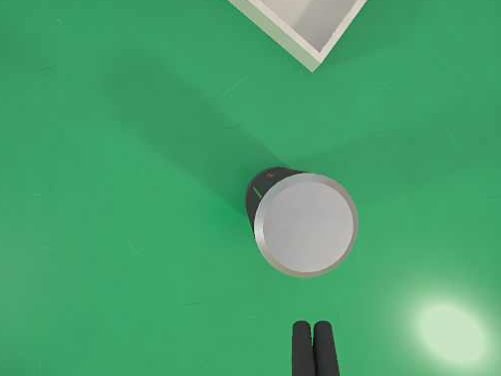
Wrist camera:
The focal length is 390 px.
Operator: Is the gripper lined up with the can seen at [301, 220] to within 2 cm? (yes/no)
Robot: yes
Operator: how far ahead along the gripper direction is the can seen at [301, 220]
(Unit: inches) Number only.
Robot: 2.9
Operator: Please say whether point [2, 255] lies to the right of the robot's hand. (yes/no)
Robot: no
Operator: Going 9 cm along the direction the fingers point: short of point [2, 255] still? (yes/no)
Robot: yes
